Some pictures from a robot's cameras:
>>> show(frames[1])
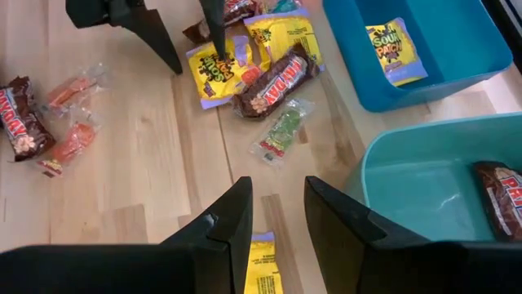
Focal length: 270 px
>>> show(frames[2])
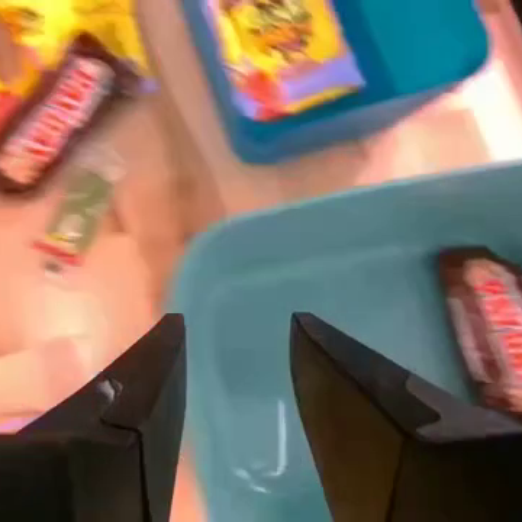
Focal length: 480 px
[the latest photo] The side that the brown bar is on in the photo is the right.
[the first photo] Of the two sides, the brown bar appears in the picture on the right.
